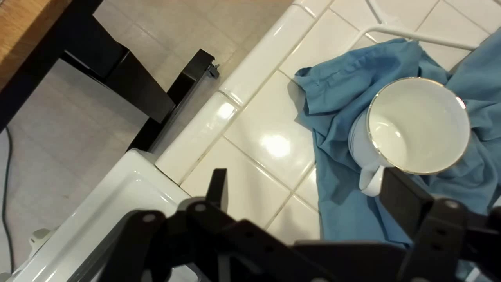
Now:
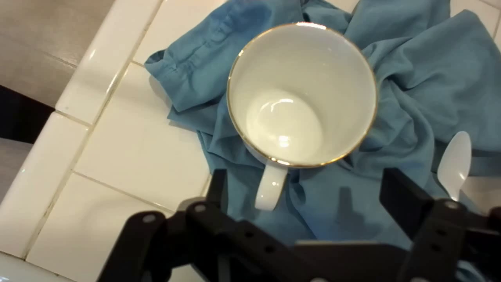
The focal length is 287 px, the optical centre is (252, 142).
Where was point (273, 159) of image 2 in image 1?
[388, 161]
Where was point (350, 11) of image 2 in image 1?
[448, 70]
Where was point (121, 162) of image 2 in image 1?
[255, 138]
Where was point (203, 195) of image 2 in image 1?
[306, 177]
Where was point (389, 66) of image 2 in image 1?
[474, 120]
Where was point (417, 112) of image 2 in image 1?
[488, 159]
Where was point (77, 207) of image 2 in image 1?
[219, 161]
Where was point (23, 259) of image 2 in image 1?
[178, 185]
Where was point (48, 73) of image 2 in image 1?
[140, 48]
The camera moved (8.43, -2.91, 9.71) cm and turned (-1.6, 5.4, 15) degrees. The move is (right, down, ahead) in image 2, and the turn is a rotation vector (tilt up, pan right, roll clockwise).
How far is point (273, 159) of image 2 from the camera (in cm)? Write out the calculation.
Match in image 1: (388, 161)
Lens distortion: small
With the camera's turn undone = (388, 161) rotated by (1.6, -5.4, -15) degrees = (356, 121)
Shift in x = 356 − 273 = 83 px
Pixels from centre = 356 − 252 = 104 px
Depth = (focal length × move right − pixels from centre × move ahead) ÷ shift = (287 × 8.43 − 104 × 9.71) ÷ 83 = (2419.41 − 1009.84) ÷ 83 = 1409.57 ÷ 83 = 17.0 cm
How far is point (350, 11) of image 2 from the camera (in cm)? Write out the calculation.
Match in image 1: (448, 70)
Lens distortion: small
With the camera's turn undone = (448, 70) rotated by (1.6, -5.4, -15) degrees = (388, 23)
Shift in x = 388 − 350 = 38 px
Pixels from centre = 388 − 252 = 136 px
Depth = (focal length × move right − pixels from centre × move ahead) ÷ shift = (287 × 8.43 − 136 × 9.71) ÷ 38 = (2419.41 − 1320.56) ÷ 38 = 1098.85 ÷ 38 = 28.9 cm
